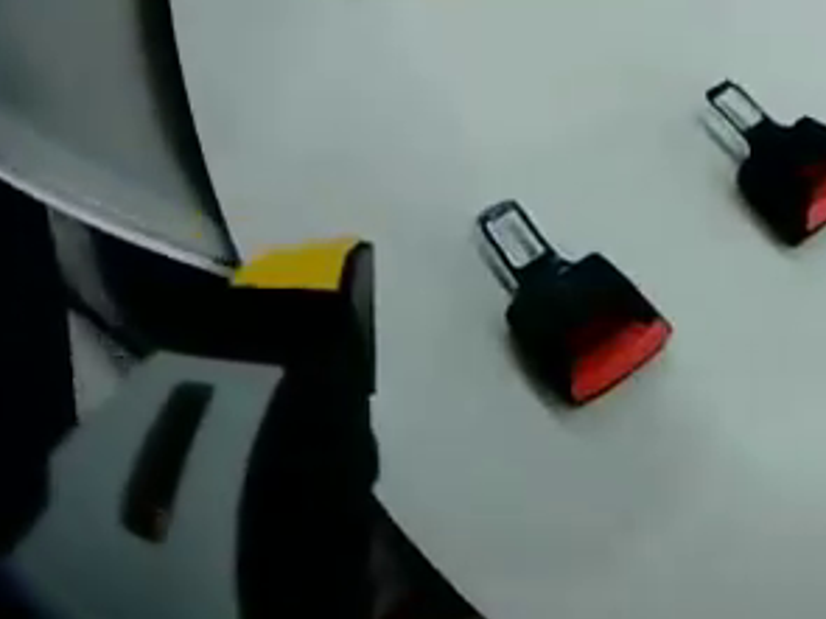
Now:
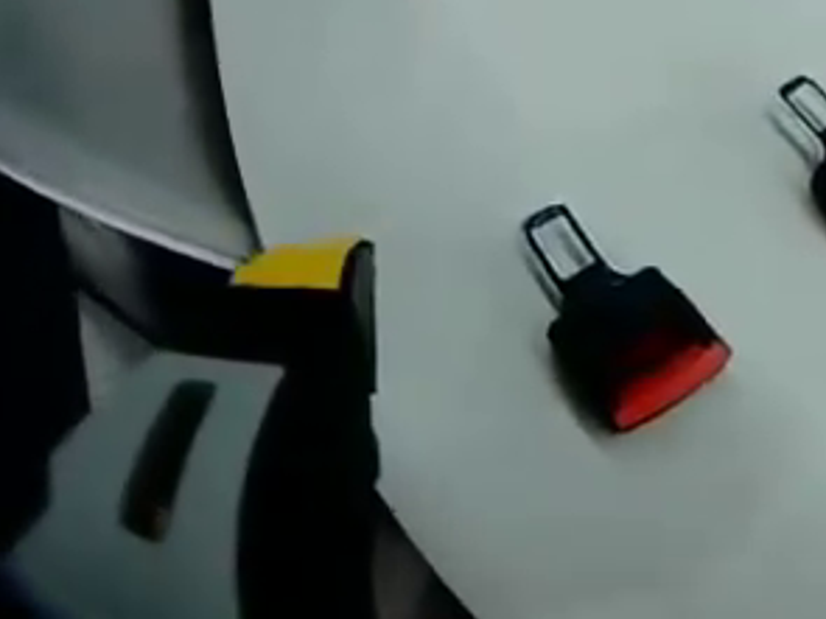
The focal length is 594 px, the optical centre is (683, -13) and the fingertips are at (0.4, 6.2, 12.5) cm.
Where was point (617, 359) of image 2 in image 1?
[569, 337]
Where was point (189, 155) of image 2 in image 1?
[157, 156]
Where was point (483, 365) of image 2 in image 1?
[447, 346]
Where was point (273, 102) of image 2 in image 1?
[236, 107]
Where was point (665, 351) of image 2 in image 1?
[611, 329]
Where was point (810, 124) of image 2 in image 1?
[735, 125]
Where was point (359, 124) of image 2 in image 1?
[320, 128]
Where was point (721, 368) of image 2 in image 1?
[663, 344]
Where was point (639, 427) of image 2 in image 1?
[593, 400]
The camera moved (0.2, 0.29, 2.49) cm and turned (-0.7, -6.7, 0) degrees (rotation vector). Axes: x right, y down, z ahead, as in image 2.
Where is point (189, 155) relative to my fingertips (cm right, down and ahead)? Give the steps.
Same point in image 1: (157, 156)
Lens distortion: too large to triangulate
Estimated depth ≈ 19.9 cm
Right of the camera ≈ -23.4 cm
Down from the camera ≈ 8.0 cm
Offset = (right, down, depth) - fingertips = (-23.4, 8.0, 19.9) - (0.4, 6.2, 12.5) = (-23.8, 1.8, 7.4) cm
Is that point where the fingertips would close? no
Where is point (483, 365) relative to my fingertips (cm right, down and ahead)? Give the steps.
Same point in image 1: (447, 346)
Lens distortion: too large to triangulate
Estimated depth ≈ 17.4 cm
Right of the camera ≈ -7.3 cm
Down from the camera ≈ 13.7 cm
Offset = (right, down, depth) - fingertips = (-7.3, 13.7, 17.4) - (0.4, 6.2, 12.5) = (-7.7, 7.5, 4.9) cm
Is that point where the fingertips would close? no
